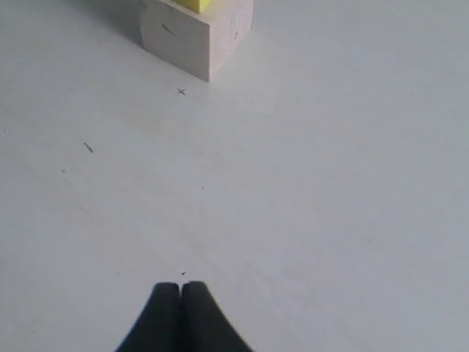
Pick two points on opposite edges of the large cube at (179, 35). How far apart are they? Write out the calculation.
Physical size ≈ 10.3 cm
Endpoints: (141, 35), (244, 35)
Size in the image = 244 - 141 = 103 px
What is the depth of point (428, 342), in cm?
34.1
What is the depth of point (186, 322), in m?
0.10
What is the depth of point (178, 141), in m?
0.43
